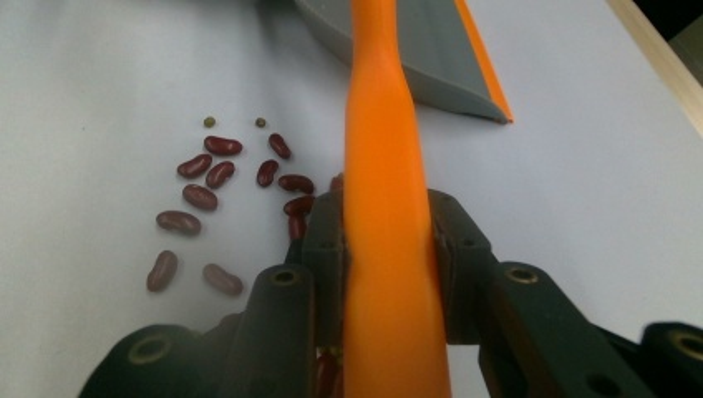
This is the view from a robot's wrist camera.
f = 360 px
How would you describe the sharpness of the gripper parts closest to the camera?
Slightly blurred and soft.
How far off is the orange brush handle at pixel x=385, y=208 from pixel x=421, y=266? Measure in millimeters.
16
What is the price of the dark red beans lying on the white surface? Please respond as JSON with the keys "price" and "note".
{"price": null, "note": "The price of the beans cannot be determined from the photo."}
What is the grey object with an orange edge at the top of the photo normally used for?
It appears to be a dustpan, which is normally used for collecting swept-up debris.
